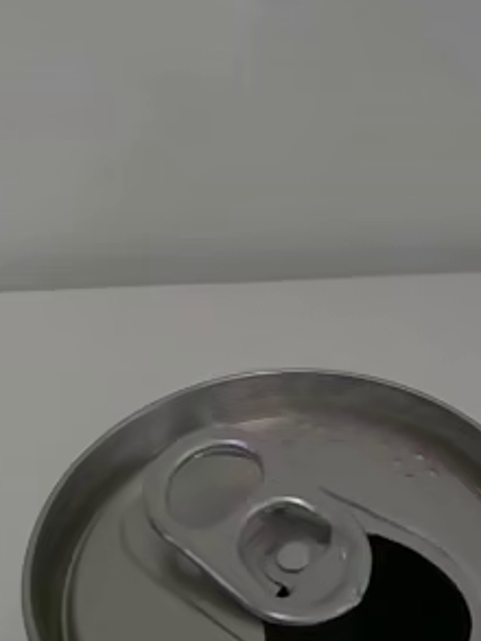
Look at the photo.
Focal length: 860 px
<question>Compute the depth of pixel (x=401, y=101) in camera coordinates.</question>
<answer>27.6 cm</answer>
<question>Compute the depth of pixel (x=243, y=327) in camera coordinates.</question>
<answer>28.7 cm</answer>
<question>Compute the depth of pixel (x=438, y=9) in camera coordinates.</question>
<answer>25.8 cm</answer>
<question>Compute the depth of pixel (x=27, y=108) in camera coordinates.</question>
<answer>27.7 cm</answer>
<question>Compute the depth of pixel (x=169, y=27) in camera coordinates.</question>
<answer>26.2 cm</answer>
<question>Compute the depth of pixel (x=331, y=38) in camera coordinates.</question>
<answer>26.4 cm</answer>
